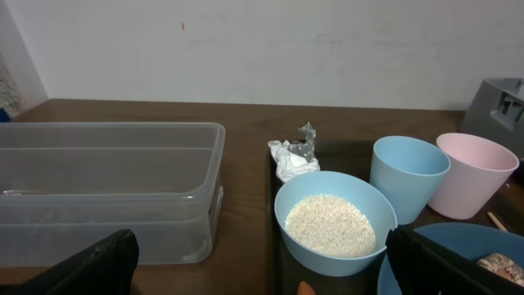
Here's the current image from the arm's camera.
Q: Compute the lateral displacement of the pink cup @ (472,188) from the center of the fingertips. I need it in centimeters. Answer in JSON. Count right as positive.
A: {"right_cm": 22}
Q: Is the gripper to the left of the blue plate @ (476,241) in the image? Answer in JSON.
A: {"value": true}
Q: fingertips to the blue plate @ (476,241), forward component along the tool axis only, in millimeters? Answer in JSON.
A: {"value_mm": 112}
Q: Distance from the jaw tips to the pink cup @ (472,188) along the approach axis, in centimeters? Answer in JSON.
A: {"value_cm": 16}
